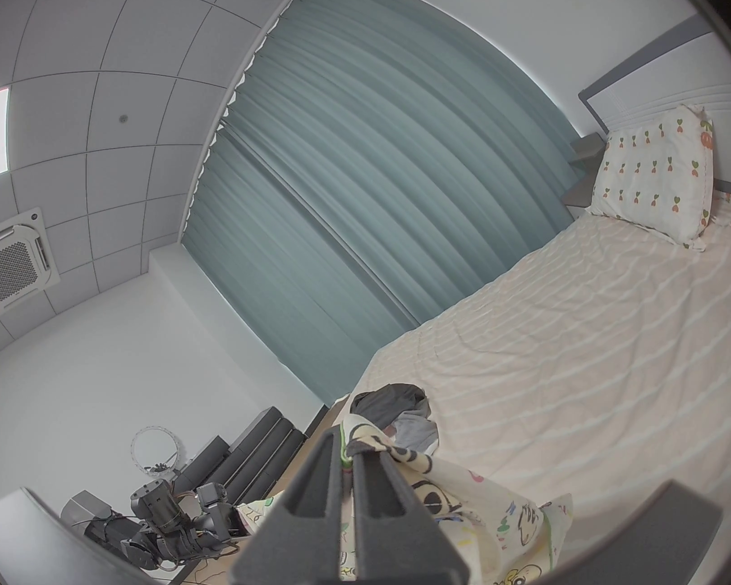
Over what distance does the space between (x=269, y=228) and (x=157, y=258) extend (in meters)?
1.641

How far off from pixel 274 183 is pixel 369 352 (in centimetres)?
172.1

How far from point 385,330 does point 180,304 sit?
92.11 inches

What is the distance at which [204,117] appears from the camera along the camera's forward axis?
150.5 centimetres

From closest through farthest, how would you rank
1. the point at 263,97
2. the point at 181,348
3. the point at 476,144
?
the point at 476,144
the point at 263,97
the point at 181,348

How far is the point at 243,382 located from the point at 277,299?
1053 millimetres

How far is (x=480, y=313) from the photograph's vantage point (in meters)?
1.059

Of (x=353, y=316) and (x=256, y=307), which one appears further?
(x=256, y=307)

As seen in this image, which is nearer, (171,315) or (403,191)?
(403,191)

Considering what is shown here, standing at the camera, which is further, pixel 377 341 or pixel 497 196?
pixel 377 341

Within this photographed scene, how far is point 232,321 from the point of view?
2466 millimetres

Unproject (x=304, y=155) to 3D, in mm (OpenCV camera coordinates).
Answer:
(-441, -1045, 1596)

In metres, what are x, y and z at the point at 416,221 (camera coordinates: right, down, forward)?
(0.351, -0.481, 1.560)

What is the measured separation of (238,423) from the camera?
213.9cm

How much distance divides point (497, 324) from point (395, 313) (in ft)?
3.416

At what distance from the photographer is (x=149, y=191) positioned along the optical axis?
1575 mm

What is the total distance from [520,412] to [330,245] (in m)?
1.654

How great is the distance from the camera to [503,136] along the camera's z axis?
3.822 feet

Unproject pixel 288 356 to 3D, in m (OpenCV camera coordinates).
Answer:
(-0.887, 0.740, 2.558)

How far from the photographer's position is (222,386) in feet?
7.397

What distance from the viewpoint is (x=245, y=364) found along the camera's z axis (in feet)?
7.536

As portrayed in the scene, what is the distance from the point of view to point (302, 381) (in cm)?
265.7

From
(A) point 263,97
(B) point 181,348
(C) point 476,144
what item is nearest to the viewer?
(C) point 476,144
